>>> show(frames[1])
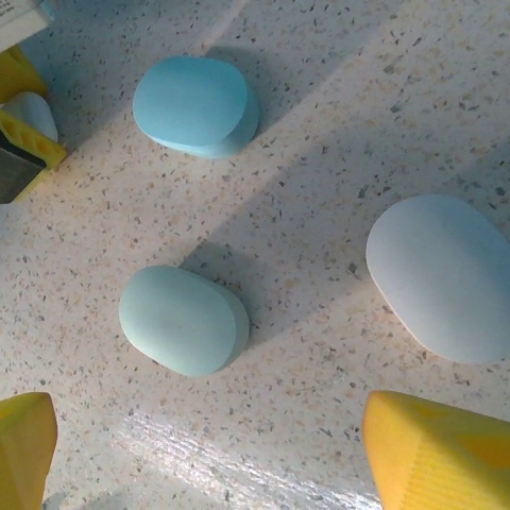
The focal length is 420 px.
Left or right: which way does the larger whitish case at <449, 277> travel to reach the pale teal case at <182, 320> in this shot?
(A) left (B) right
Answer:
(A)
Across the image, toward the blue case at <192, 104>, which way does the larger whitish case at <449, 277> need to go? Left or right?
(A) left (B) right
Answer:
(A)
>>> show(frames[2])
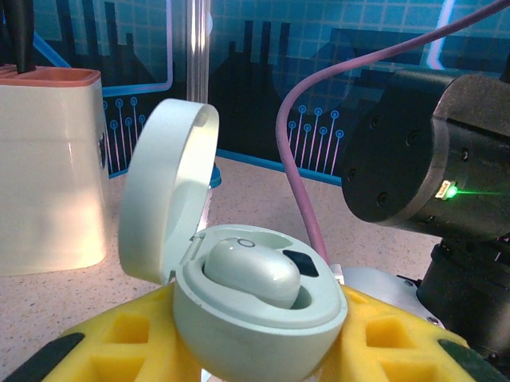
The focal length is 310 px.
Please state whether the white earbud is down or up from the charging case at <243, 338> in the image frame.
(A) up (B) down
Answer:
(A)
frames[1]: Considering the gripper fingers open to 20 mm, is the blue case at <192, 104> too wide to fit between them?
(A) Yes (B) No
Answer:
(A)
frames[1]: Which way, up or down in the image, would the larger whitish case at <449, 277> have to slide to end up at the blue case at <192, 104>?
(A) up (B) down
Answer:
(A)
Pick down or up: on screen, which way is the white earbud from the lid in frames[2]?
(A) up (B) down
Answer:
(B)
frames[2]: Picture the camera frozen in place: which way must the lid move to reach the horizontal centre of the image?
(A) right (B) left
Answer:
(A)
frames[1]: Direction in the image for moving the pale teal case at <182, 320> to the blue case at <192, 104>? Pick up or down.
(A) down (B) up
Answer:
(B)
